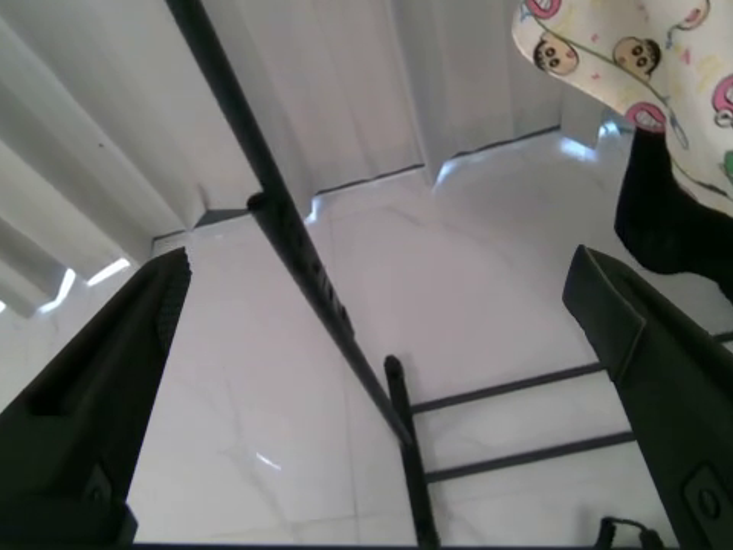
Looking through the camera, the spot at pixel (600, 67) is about 1.7 feet away.
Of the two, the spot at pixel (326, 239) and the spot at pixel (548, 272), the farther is the spot at pixel (326, 239).
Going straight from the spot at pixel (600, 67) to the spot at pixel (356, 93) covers 2.7 feet.
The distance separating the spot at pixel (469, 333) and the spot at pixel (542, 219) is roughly 1.2 feet.
